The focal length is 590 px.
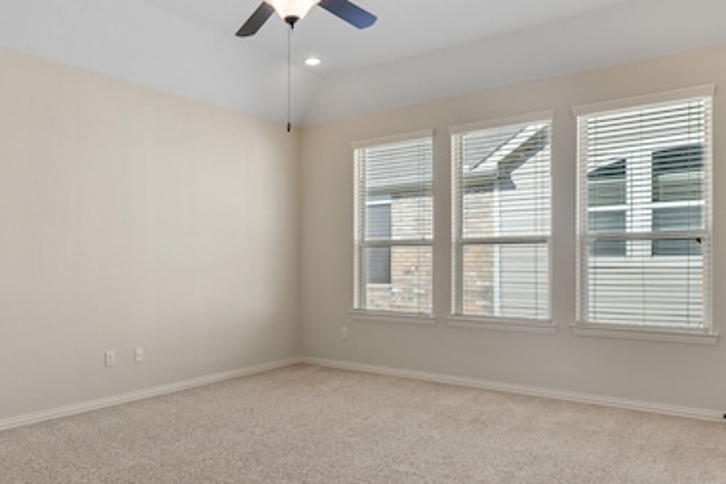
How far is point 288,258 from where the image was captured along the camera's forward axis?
660 centimetres

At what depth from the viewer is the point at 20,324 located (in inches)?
155

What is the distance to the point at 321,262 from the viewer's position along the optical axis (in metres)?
6.62

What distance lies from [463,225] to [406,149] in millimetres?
995

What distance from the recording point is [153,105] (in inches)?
196

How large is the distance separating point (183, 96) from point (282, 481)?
3.60 metres

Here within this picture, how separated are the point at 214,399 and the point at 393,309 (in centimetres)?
214

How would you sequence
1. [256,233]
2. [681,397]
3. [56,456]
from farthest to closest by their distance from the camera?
[256,233] > [681,397] > [56,456]

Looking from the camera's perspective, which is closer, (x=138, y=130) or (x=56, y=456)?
(x=56, y=456)

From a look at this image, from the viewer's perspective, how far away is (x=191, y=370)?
17.5 ft

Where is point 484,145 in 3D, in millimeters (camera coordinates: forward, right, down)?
(5760, 1093, -888)

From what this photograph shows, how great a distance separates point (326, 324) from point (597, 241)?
2.83m

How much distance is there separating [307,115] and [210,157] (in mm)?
1494

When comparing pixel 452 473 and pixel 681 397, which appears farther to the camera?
pixel 681 397

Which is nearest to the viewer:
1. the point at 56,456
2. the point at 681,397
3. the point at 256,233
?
the point at 56,456

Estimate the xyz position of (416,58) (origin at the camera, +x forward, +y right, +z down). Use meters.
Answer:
(5.84, 0.47, -1.75)

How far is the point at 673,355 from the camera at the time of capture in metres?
4.88

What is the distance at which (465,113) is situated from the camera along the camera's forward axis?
5.83 m

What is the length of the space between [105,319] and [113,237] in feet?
2.20

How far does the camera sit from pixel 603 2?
4820 millimetres

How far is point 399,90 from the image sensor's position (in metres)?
6.10

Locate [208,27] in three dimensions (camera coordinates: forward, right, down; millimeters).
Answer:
(5004, -1337, -1839)

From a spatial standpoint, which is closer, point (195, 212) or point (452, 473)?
point (452, 473)
